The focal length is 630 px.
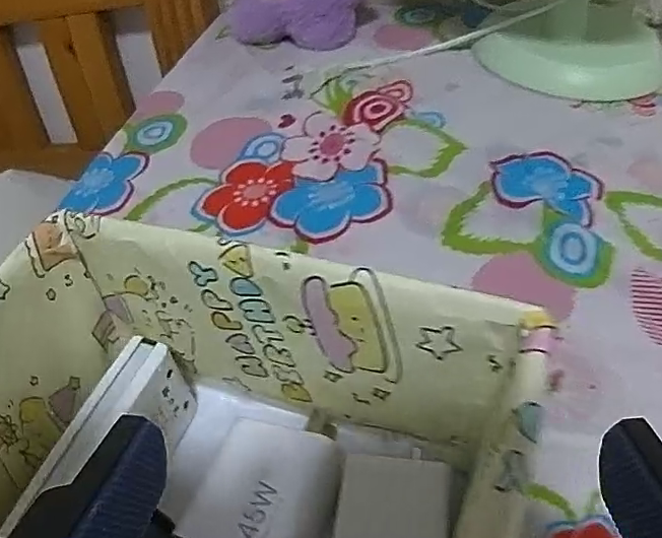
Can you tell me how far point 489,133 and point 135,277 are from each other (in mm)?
276

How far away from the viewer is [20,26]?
2.253ft

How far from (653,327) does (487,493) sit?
18.6 centimetres

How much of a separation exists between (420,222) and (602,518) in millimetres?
194

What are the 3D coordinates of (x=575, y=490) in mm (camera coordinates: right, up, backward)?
(99, -92, -232)

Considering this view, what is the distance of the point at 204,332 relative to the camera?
0.786 feet

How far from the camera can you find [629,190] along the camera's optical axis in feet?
1.185

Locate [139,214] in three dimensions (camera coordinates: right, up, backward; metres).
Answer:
(-0.124, 0.035, -0.391)

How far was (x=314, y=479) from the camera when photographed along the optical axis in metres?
0.214

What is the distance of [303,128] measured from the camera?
440 millimetres

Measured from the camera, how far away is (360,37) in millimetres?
542

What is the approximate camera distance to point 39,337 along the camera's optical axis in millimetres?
233

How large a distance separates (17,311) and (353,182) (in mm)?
228

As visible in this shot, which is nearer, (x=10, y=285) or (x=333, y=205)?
(x=10, y=285)

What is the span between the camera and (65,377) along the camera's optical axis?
250mm

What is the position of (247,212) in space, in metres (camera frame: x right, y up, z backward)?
(-0.051, 0.034, -0.380)

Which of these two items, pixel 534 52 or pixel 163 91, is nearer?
pixel 534 52

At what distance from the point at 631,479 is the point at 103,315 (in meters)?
0.225

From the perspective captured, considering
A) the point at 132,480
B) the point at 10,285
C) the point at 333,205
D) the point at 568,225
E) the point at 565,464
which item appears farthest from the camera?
the point at 333,205

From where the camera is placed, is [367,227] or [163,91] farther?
[163,91]

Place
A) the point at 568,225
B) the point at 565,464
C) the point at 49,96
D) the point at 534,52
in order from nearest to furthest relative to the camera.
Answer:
the point at 565,464, the point at 568,225, the point at 534,52, the point at 49,96

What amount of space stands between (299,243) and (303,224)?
0.62 inches

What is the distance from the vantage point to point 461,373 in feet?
0.661
